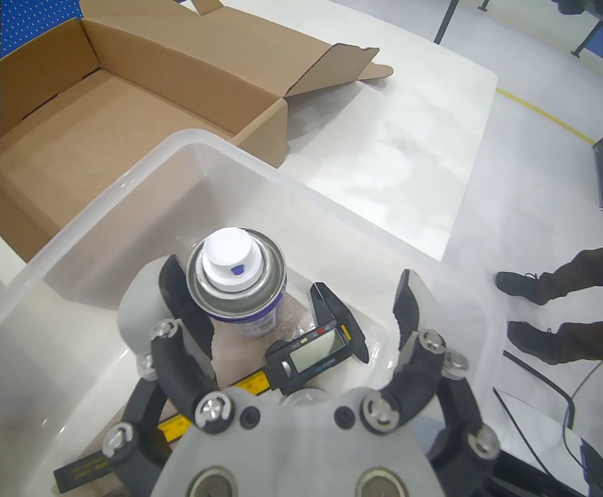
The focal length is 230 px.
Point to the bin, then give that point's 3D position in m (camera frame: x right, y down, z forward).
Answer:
(154, 188), at (-0.080, -0.039, 0.124)

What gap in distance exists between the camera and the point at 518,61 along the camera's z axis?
2.060 m

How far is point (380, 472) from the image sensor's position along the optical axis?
0.048 m

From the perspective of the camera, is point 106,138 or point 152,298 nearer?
point 152,298

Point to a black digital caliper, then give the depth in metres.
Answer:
(314, 349), 0.164 metres

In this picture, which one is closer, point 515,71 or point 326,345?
point 326,345

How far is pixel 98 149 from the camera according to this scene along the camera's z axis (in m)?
0.235

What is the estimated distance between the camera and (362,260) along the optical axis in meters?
0.143

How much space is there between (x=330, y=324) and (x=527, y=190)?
1.852 meters

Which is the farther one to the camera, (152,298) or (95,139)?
(95,139)

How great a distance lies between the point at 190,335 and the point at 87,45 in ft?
1.395

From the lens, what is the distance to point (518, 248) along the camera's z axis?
3.630ft

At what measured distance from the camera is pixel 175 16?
0.982 ft

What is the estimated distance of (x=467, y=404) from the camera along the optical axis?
7.0 centimetres

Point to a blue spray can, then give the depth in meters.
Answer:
(237,281), 0.094 meters

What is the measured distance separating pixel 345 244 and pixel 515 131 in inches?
90.92

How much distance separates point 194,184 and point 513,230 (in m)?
1.595

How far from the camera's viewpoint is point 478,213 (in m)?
1.178

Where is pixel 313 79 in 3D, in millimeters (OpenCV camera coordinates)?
(16, -173, 211)

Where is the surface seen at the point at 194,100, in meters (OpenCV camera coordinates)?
(-0.115, -0.178, 0.245)
